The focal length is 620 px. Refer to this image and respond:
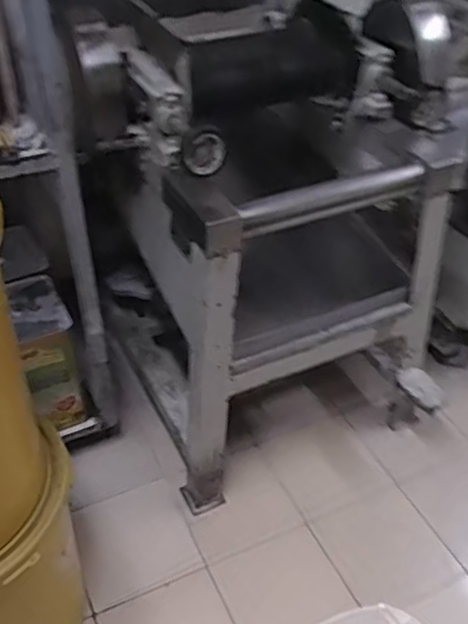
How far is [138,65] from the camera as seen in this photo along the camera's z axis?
1339 mm

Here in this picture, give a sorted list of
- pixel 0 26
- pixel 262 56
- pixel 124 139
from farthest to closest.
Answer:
1. pixel 262 56
2. pixel 124 139
3. pixel 0 26

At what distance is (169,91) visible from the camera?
1.34 meters

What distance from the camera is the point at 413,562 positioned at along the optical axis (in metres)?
1.58

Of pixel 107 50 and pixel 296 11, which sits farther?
pixel 296 11

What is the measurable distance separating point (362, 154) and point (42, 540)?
1251 mm

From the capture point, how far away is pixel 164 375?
1932 mm

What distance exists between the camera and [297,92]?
1.93 m

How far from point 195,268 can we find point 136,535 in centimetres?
80.2

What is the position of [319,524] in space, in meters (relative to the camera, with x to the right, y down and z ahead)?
(0.235, 0.587, 1.655)

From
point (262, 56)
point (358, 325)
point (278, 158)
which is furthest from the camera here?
point (278, 158)

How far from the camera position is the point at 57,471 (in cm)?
113.9

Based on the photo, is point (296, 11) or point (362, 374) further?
point (362, 374)

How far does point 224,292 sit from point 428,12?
85.8 cm

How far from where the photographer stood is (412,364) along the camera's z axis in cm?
174.6

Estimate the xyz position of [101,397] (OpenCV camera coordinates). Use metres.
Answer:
(-0.373, 0.241, 1.713)

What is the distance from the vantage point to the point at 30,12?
1.06 m

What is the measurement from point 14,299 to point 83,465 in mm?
503

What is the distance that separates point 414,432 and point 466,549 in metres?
0.44

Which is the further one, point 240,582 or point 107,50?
point 240,582

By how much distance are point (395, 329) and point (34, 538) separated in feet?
3.57

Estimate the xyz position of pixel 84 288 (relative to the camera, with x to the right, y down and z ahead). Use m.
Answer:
(-0.351, -0.053, 1.449)

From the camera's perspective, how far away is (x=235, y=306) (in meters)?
1.36
